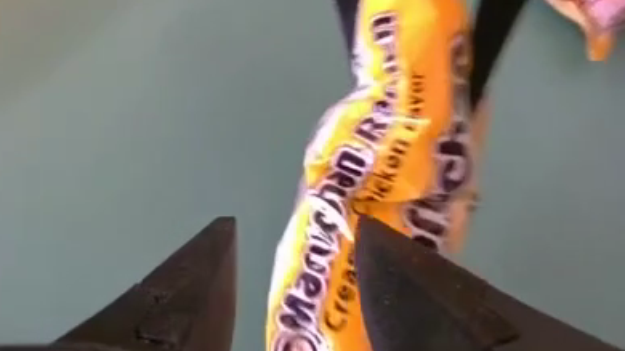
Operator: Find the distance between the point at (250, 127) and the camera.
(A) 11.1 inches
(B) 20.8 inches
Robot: A
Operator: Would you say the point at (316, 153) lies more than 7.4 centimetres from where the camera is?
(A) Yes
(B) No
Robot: A
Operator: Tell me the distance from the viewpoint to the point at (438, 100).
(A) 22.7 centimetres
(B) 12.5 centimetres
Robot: B
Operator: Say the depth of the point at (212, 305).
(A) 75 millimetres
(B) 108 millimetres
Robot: A
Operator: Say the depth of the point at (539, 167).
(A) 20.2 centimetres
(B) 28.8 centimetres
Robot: B
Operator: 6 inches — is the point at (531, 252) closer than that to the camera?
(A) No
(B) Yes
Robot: A
